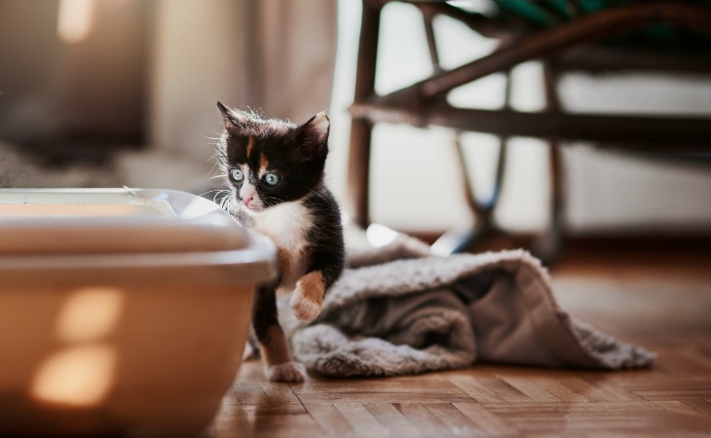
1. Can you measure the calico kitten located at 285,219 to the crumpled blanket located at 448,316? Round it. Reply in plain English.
Estimated: 13 cm.
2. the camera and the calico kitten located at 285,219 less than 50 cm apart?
no
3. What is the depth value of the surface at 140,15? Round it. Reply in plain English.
94 cm.
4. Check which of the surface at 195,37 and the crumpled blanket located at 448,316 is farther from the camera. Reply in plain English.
the surface at 195,37
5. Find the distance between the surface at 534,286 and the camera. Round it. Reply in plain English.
It's about 82 cm away.
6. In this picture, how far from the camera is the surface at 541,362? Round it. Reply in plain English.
Close to 83 cm.
